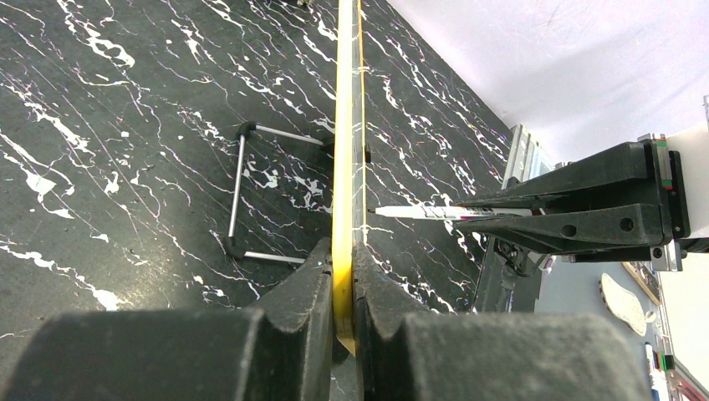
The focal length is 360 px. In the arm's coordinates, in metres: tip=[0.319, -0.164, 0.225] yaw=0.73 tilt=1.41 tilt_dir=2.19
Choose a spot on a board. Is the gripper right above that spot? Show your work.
Board: pixel (348, 175)
Spot straight below the gripper: (207, 325)
Gap right in the image ~ -0.014 m (as if seen from straight overhead; perspective puts the point's pixel right of the landing spot)
Gap up in the image ~ 0.015 m
Image right, in the arm's axes = (cos(yaw), sin(yaw)) = (cos(0.73), sin(0.73)) = (0.745, 0.667)
Image up, in the arm's axes = (-sin(yaw), cos(yaw)) = (-0.667, 0.745)
Move = gap right * image right + gap up * image up = -0.014 * (0.745, 0.667) + 0.015 * (-0.667, 0.745) = (-0.020, 0.002) m
Goal = tip + move = (0.319, -0.164) + (-0.020, 0.002) = (0.299, -0.162) m
Distance to move = sqrt((-0.020)**2 + 0.002**2) = 0.02010 m
Lined up (within 0.02 m)? 0.02010 >= 0.02, so no
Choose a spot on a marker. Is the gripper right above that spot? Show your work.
Marker: pixel (471, 213)
Spot straight below the gripper: (207, 325)
Gap right in the image ~ 0.138 m
Gap up in the image ~ 0.069 m
Image right, in the arm's axes = (cos(yaw), sin(yaw)) = (cos(0.73), sin(0.73)) = (0.745, 0.667)
Image up, in the arm's axes = (-sin(yaw), cos(yaw)) = (-0.667, 0.745)
Move = gap right * image right + gap up * image up = 0.138 * (0.745, 0.667) + 0.069 * (-0.667, 0.745) = (0.057, 0.143) m
Goal = tip + move = (0.319, -0.164) + (0.057, 0.143) = (0.376, -0.021) m
Distance to move = sqrt(0.057**2 + 0.143**2) = 0.154 m
Lined up (within 0.02 m)? 0.154 >= 0.02, so no
